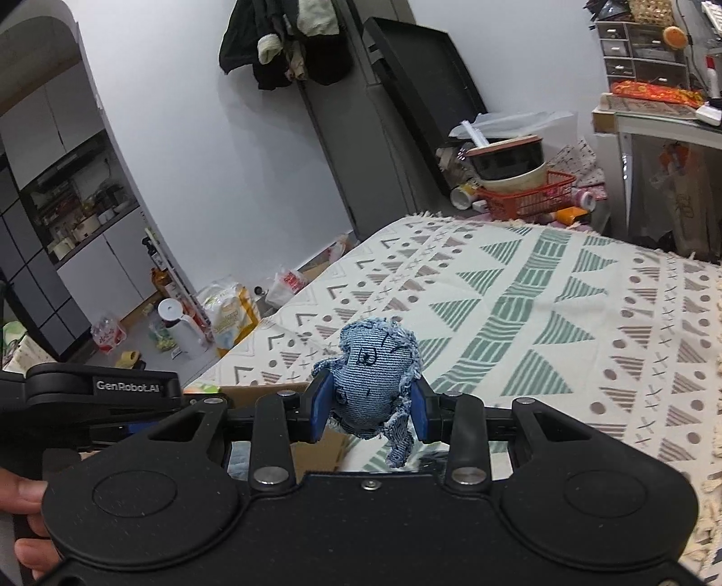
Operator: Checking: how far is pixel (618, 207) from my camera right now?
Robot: 554 millimeters
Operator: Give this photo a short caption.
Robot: Gripper holding a frayed denim toy
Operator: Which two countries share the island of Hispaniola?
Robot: Haiti and the Dominican Republic share the island of Hispaniola.
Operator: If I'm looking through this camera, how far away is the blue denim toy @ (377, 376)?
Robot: 128 millimeters
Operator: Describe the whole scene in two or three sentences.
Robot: A black gripper with blue tips holds a small frayed denim toy in front of a large surface covered with a white cloth printed with green and grey-brown shapes. Behind it are a red basket, hanging clothes and a table with small drawers on it. On the left, an arched opening shows a kitchen area with white cabinets, and bags and bottles sit on the floor.
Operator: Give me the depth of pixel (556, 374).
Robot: 319 millimeters
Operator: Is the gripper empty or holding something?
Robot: Holding something
